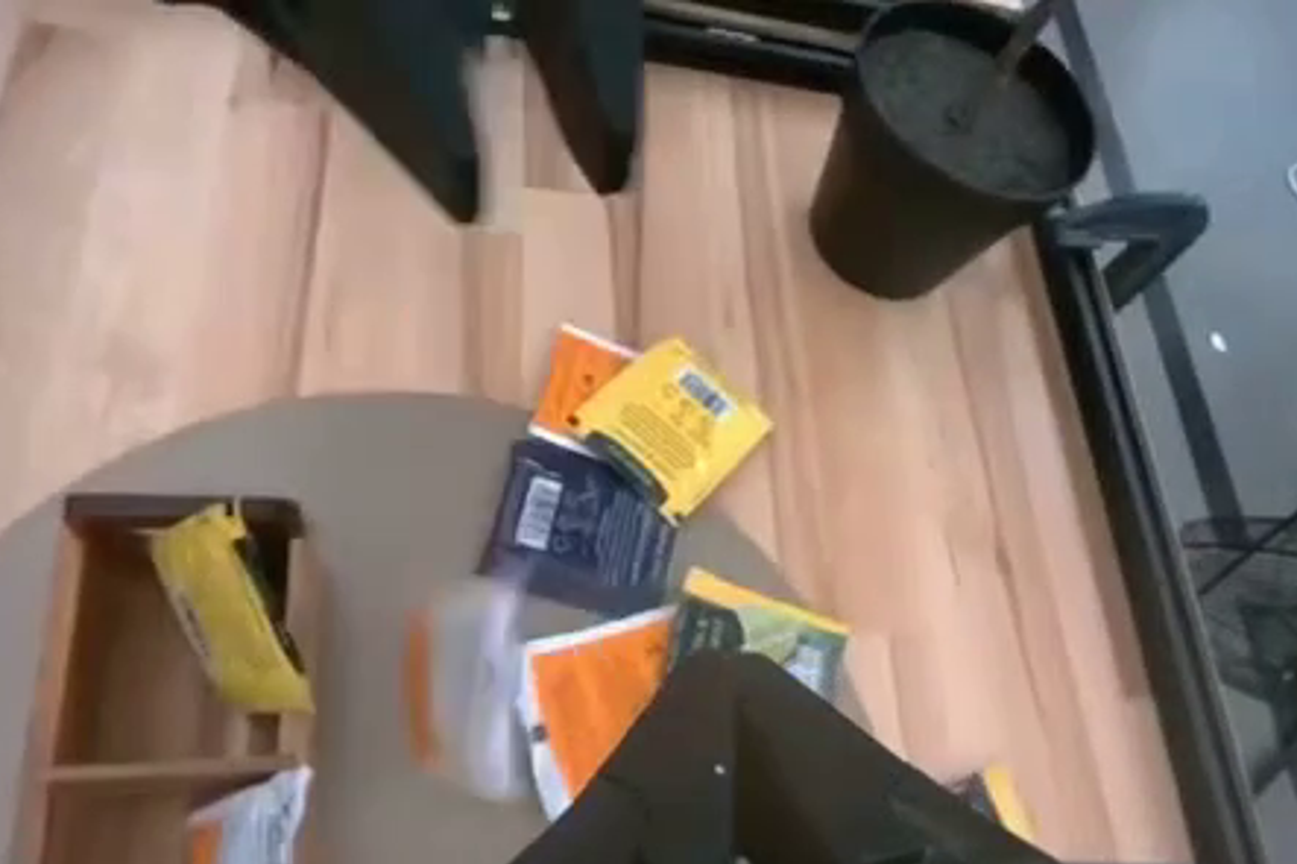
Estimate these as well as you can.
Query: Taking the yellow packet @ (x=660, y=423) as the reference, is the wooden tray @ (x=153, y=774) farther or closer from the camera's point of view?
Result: closer
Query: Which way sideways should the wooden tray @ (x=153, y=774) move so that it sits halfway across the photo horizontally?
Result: right
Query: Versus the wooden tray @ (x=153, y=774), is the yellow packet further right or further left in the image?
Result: right
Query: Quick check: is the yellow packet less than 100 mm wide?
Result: yep
